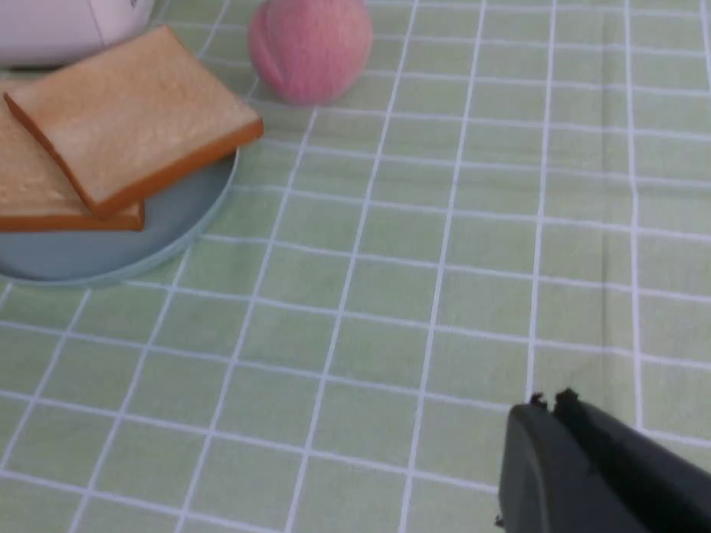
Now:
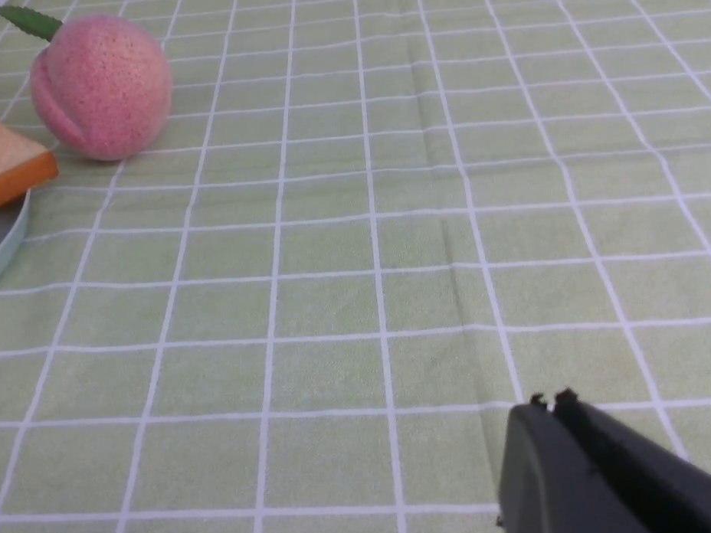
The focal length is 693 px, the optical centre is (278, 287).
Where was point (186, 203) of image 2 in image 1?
[369, 174]
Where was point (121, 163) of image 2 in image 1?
[312, 115]
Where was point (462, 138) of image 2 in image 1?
[640, 147]
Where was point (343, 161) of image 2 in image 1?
[519, 153]
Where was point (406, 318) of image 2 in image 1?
[554, 328]
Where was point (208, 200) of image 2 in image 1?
[388, 174]
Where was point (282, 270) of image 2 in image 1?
[448, 260]
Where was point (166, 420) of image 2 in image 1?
[342, 381]
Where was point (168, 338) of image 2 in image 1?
[346, 307]
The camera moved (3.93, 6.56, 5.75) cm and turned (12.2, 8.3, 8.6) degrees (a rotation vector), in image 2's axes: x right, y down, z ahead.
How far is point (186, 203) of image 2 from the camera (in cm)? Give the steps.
Match in image 1: (369, 174)
Lens distortion: small
With the camera's turn undone = (369, 174) rotated by (-12.2, -8.3, -8.6) degrees = (261, 318)
Parallax in y = 318 - 203 = 115 px
Pixels from centre = 318 - 287 = 31 px
Depth = (focal length * move down - pixels from centre * move ahead) / parallax = (693 * 6.56 - 31 * 5.75) / 115 = (4546.08 - 178.25) / 115 = 4367.83 / 115 = 38.0 cm
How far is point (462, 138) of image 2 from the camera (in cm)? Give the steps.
Match in image 1: (640, 147)
Lens distortion: small
With the camera's turn undone = (640, 147) rotated by (-12.2, -8.3, -8.6) degrees = (501, 259)
Parallax in y = 259 - 138 = 121 px
Pixels from centre = 259 - 287 = -28 px
Depth = (focal length * move down - pixels from centre * move ahead) / parallax = (693 * 6.56 - (-28) * 5.75) / 121 = (4546.08 - (-161)) / 121 = 4707.08 / 121 = 38.9 cm
